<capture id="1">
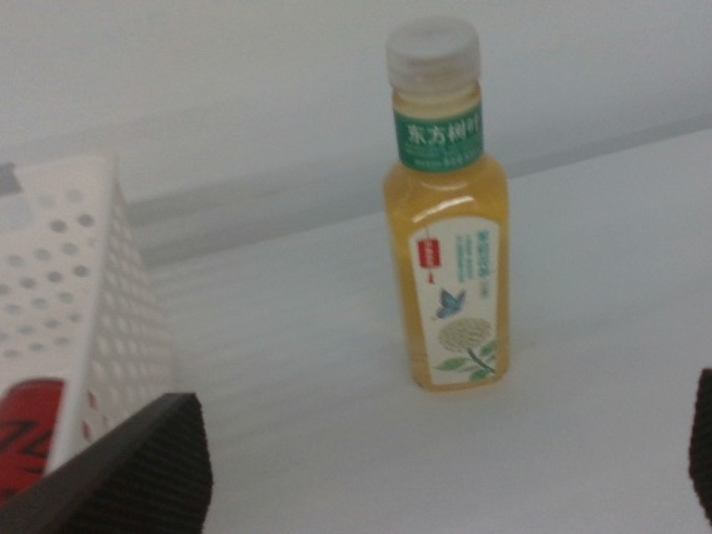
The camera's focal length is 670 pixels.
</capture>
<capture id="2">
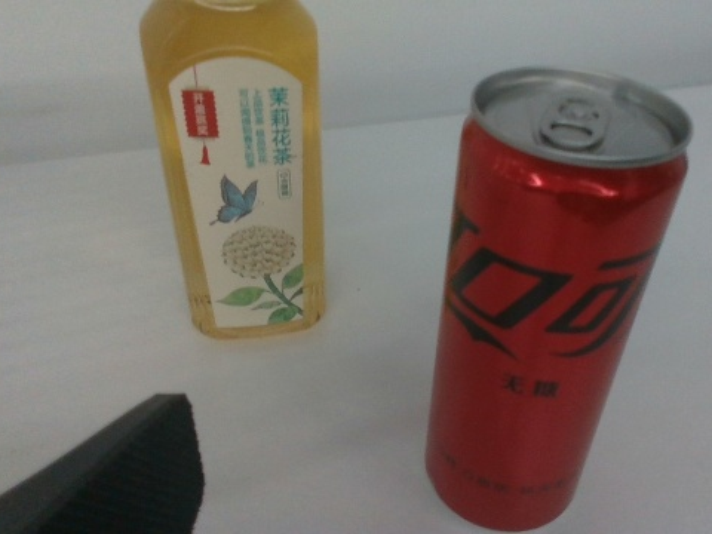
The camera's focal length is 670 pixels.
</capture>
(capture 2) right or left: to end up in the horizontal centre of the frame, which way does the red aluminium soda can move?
left

